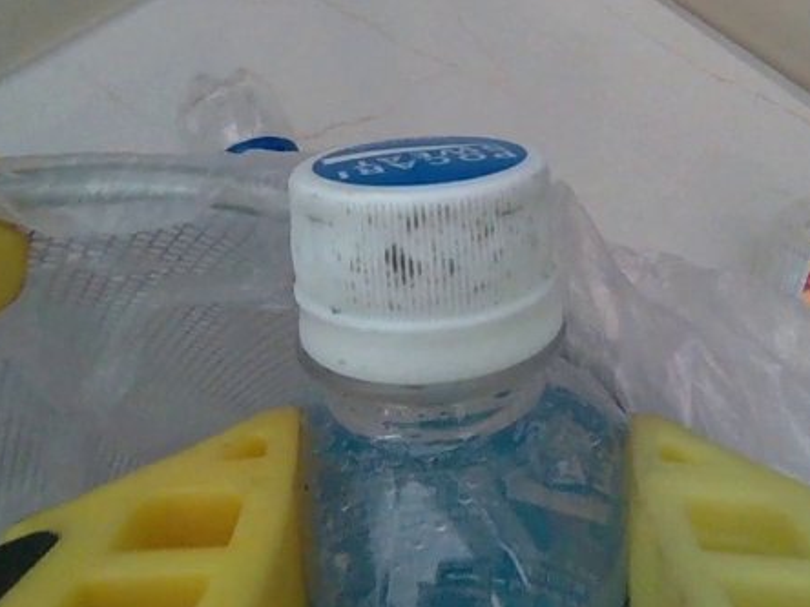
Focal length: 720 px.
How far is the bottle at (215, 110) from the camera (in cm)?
50.4
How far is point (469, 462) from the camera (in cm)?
8.2
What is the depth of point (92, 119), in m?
0.49
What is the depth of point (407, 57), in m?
0.51
